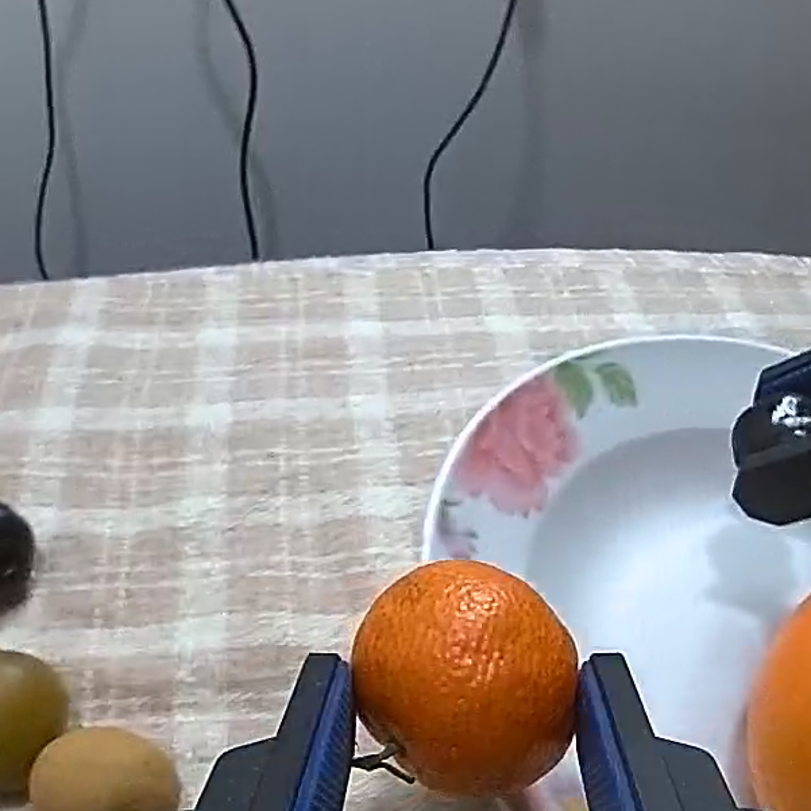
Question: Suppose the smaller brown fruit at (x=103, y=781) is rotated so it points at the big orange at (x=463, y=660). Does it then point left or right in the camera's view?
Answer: right

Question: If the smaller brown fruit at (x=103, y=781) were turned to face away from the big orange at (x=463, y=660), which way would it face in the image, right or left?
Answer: left

